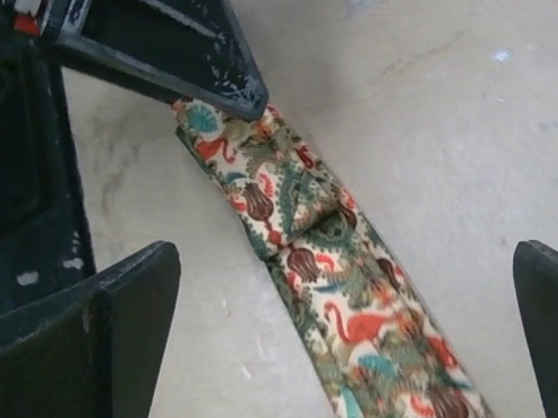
[request] In terms of distance to the camera, which is greater: the spot at (194, 269) or the spot at (139, 28)?
[reply] the spot at (194, 269)
[request] What distance separates the spot at (139, 28) from the spot at (317, 288) in mm?
[reply] 118 millimeters
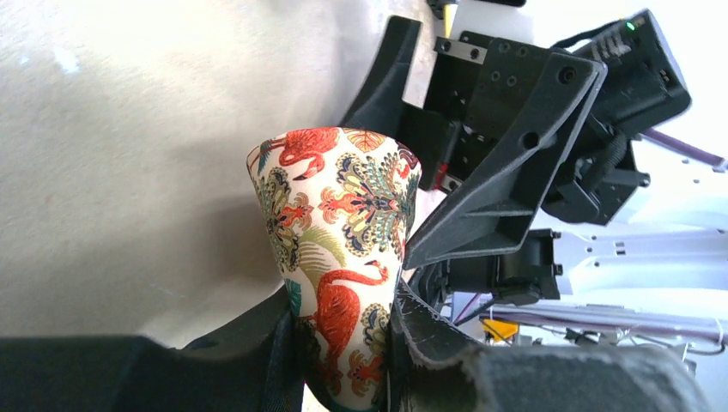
[request] In terms of distance to the camera, which is greater: the spot at (262, 113) or the spot at (427, 336)?
[reply] the spot at (262, 113)
[request] What distance separates the spot at (546, 129) from the spot at (374, 312) in mm?
[reply] 125 millimeters
